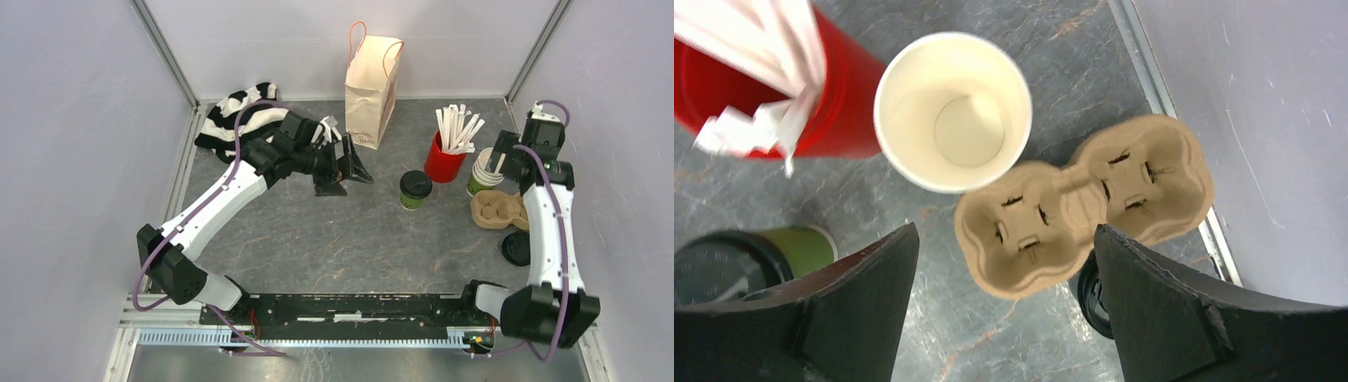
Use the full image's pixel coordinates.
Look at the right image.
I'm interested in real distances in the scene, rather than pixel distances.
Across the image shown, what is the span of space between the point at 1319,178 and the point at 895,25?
39.1cm

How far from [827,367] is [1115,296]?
0.288 ft

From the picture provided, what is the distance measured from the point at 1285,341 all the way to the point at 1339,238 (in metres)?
0.302

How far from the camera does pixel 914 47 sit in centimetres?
19.3

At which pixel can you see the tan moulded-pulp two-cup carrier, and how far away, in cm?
(1080, 203), 28.4 cm

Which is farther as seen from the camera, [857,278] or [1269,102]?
[1269,102]

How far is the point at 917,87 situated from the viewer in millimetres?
219

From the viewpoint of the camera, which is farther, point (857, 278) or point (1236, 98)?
point (1236, 98)

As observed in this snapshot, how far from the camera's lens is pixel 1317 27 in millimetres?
210

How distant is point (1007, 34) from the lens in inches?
13.67

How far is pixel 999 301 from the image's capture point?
0.369 metres

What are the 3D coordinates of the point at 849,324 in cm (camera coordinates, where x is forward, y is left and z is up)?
(8.4, 3.9, -3.3)

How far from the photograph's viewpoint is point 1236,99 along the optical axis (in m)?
0.303

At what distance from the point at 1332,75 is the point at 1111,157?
0.495 feet

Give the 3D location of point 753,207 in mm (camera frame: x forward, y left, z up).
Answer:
(355, 267, -16)

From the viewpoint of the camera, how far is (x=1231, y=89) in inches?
11.90

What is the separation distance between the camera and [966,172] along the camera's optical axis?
0.266m

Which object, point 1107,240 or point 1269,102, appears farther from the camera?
point 1269,102
